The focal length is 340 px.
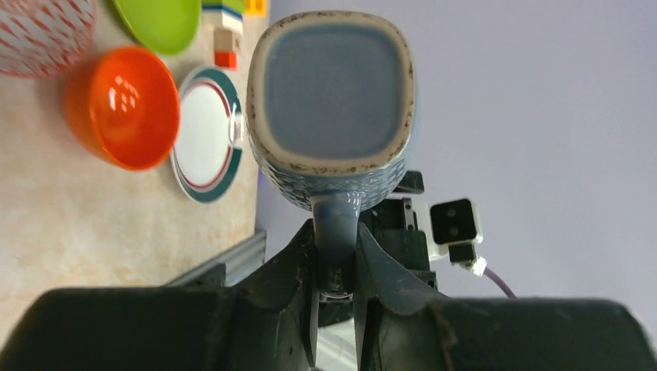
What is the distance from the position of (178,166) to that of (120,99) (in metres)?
0.14

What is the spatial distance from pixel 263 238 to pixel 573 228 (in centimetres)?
67.9

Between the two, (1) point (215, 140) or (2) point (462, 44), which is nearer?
(1) point (215, 140)

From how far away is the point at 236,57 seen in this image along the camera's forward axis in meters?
0.54

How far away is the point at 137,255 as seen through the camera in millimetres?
407

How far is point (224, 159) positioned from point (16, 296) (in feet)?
1.08

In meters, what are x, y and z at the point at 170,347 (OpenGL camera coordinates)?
(-0.014, -0.015, -0.031)

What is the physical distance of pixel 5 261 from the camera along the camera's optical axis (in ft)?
0.87

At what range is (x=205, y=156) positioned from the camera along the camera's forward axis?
517 mm

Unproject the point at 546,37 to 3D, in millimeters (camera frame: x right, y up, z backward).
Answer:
(434, 295, -661)

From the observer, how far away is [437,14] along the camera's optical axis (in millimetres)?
699

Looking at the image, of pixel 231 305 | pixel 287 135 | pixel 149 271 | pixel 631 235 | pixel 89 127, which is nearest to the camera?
pixel 231 305

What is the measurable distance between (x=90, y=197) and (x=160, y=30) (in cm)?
20.5

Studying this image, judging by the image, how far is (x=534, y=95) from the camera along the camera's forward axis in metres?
0.68

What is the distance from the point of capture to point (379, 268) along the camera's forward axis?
9.1 centimetres

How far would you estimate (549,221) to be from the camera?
0.69m

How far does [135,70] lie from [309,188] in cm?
30.9

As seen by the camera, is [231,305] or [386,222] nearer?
[231,305]

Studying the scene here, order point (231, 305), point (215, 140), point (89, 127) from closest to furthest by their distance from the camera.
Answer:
point (231, 305) < point (89, 127) < point (215, 140)

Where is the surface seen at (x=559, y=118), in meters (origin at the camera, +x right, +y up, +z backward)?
(0.467, 0.136, -0.670)

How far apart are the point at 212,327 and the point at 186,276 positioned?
52.6 cm

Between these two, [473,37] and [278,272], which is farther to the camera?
[473,37]

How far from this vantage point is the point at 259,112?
3.33 inches
